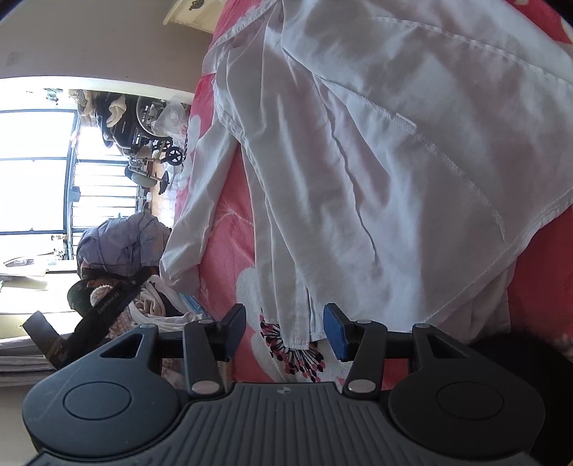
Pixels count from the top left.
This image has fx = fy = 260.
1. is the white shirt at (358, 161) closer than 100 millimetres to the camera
no
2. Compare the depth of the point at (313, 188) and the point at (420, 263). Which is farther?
the point at (313, 188)
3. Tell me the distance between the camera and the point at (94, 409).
around 40 millimetres
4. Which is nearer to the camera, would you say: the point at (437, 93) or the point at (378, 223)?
the point at (437, 93)
